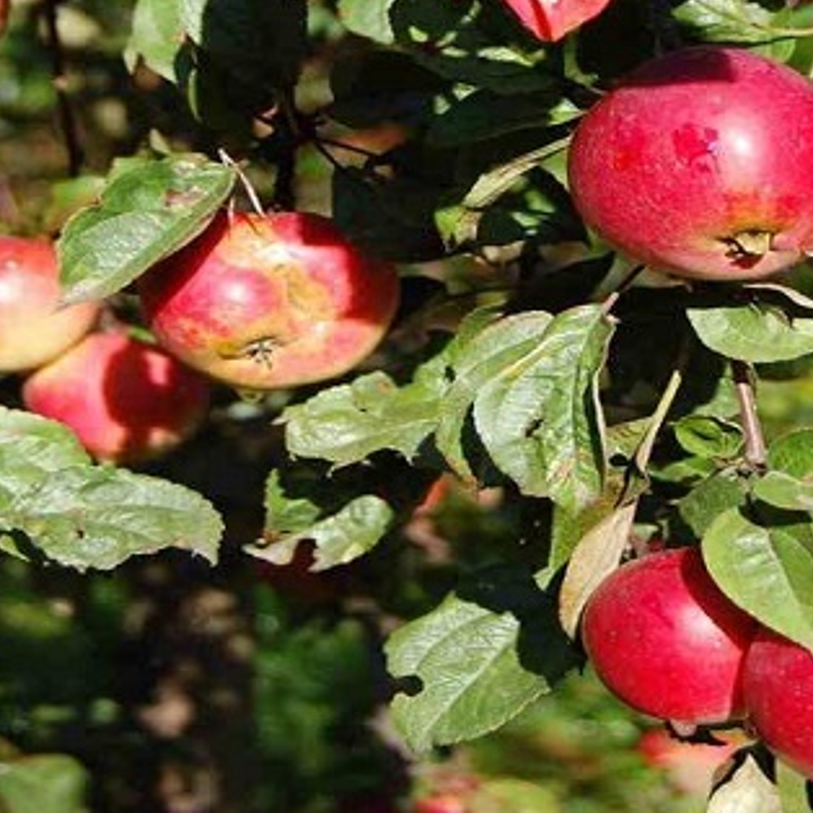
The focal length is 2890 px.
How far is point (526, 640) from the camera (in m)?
0.776
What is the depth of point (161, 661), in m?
1.319
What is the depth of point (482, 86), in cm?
72.8
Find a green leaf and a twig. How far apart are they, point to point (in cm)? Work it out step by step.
Green leaf: pixel (550, 410), depth ~ 71.2 cm
Twig: pixel (60, 73), depth ~ 96.8 cm
Difference across the image ~ 19.8 cm
Depth difference = 96.8 - 71.2 = 25.6 cm
Distance = sqrt(difference across the image**2 + depth difference**2) = sqrt(19.8**2 + 25.6**2) = 32.4 cm
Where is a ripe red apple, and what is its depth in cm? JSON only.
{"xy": [718, 167], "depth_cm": 68.5}
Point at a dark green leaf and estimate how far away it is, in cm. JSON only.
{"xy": [138, 223], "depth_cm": 76.5}
